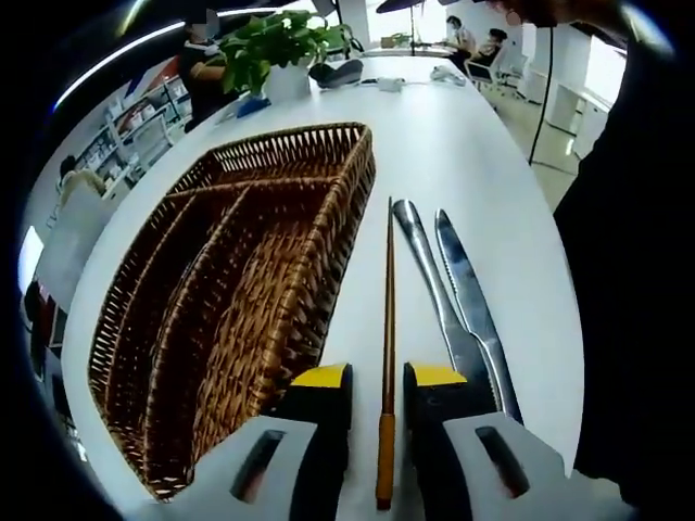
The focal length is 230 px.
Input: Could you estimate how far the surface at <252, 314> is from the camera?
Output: 14.7 centimetres
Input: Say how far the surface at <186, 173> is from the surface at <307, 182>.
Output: 22.6 centimetres
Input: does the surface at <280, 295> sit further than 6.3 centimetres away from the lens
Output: yes
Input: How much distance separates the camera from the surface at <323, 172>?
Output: 23.0 centimetres
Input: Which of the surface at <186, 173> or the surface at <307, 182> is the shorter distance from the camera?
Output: the surface at <307, 182>
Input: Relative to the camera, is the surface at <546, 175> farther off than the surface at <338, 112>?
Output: yes
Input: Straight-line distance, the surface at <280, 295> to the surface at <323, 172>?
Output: 14.6 centimetres
